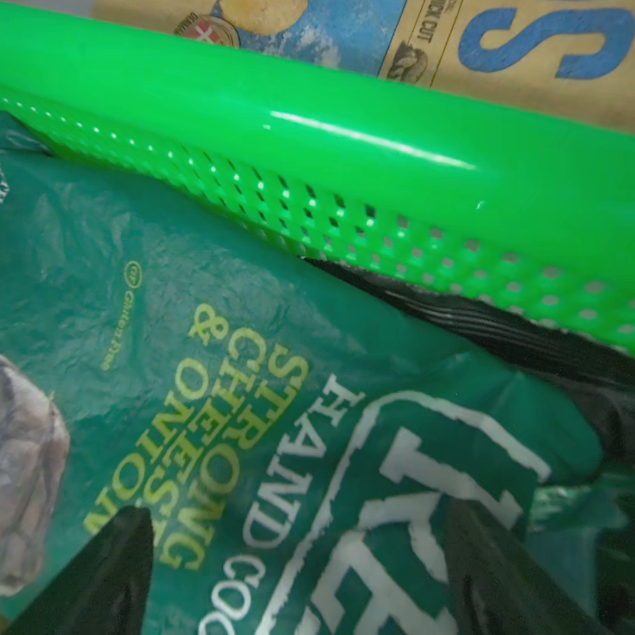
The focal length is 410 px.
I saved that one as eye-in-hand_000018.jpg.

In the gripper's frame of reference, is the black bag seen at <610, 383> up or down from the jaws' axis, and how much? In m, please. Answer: Up by 0.020 m
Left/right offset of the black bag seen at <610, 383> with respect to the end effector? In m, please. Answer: Right by 0.084 m
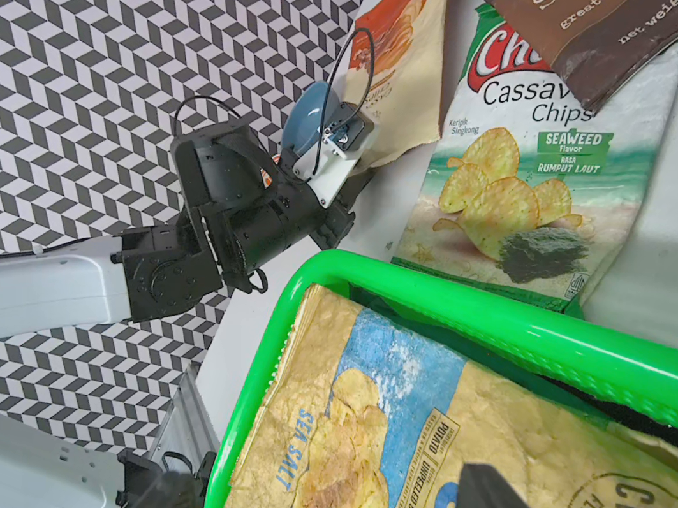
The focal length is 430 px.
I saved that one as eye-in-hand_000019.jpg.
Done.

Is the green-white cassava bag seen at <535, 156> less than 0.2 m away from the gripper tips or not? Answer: Nope
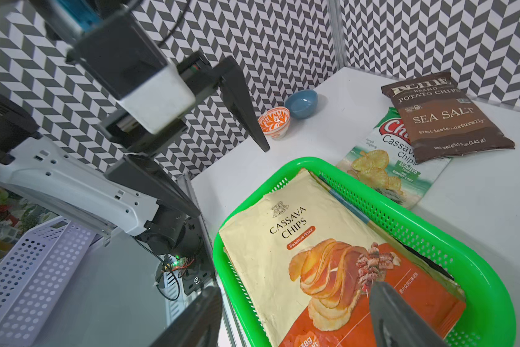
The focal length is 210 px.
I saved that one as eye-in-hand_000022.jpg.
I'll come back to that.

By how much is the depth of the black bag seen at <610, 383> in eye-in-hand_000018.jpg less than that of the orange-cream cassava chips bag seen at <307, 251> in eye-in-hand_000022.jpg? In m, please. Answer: 0.202 m
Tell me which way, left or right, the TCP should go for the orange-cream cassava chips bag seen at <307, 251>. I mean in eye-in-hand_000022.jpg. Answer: Right
